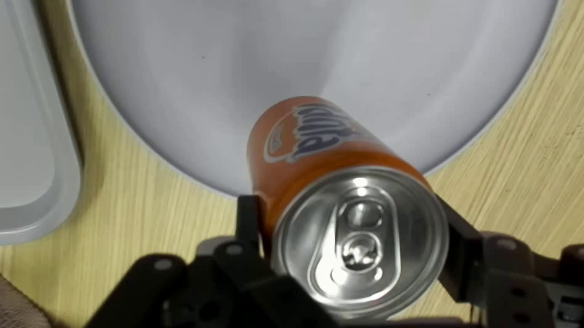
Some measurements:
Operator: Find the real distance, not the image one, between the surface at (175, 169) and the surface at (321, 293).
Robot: approximately 15.8 cm
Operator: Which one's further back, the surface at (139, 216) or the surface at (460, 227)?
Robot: the surface at (139, 216)
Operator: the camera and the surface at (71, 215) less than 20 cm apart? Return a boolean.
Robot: false
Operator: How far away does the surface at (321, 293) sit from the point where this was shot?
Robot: approximately 14.5 cm
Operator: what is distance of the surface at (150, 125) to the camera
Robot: approximately 26.9 cm
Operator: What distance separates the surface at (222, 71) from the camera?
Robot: approximately 26.7 cm
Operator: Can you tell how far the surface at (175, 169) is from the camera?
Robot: approximately 27.5 cm
